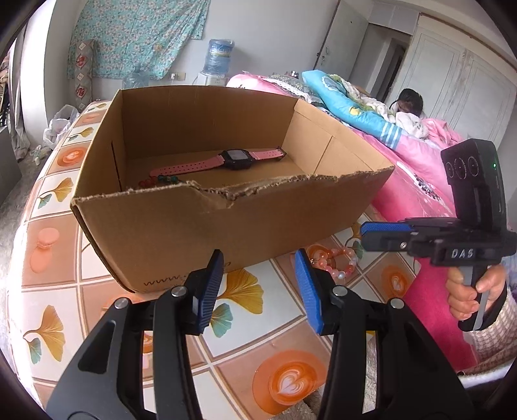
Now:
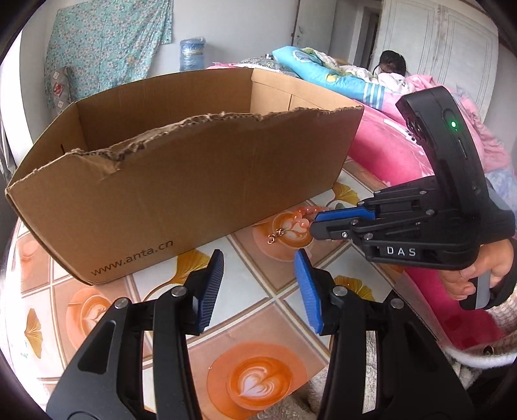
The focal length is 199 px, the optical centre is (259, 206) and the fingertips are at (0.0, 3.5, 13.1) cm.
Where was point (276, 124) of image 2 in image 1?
[341, 183]
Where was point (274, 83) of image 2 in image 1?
[317, 120]
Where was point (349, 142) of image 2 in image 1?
[375, 192]
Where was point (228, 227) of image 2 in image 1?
[274, 253]
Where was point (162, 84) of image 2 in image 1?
[213, 96]
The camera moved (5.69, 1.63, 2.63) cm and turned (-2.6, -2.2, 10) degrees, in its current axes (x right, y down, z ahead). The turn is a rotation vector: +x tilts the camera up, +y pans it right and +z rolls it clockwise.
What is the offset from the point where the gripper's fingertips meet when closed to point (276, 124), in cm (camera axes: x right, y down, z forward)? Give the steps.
In image 1: (341, 183)
Lens distortion: small
With the camera's turn undone = (341, 183) rotated by (2.6, 2.2, -10) degrees = (345, 158)
Disparity in x = 345 − 276 = 69 px
Pixels from centre = 345 − 259 = 86 px
Depth = (focal length × move right − pixels from centre × move ahead) / disparity = (199 × 5.69 − 86 × 2.63) / 69 = (1132.31 − 226.18) / 69 = 906.13 / 69 = 13.1 cm
Right of the camera ≈ 1.2 cm
Down from the camera ≈ -5.7 cm
From the fingertips = (right, down, depth) − fingertips = (1.2, -5.7, 13.1) − (0.0, 3.5, 13.1) = (1.2, -9.2, 0.0) cm
Between the fingers? no
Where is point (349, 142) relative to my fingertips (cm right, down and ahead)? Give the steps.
In image 1: (375, 192)
Lens distortion: too large to triangulate
Depth ≈ 19.5 cm
Right of the camera ≈ 9.8 cm
Down from the camera ≈ -7.1 cm
From the fingertips = (right, down, depth) − fingertips = (9.8, -7.1, 19.5) − (0.0, 3.5, 13.1) = (9.8, -10.6, 6.4) cm
Between the fingers? no
